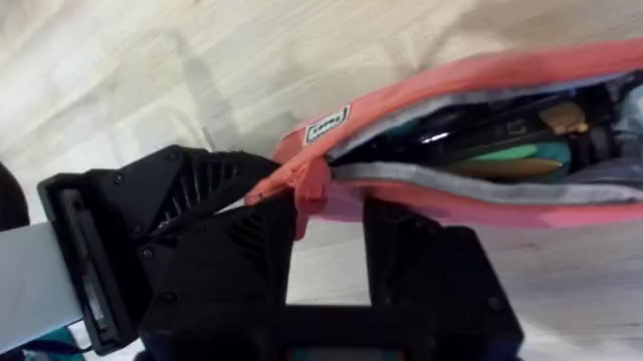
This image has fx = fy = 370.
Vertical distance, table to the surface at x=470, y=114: 1.6in
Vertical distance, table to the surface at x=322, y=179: 4.3in
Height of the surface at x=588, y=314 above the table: 0.0in
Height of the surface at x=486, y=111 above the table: 1.5in
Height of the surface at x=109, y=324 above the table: 6.5in
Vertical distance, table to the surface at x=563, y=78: 3.6in
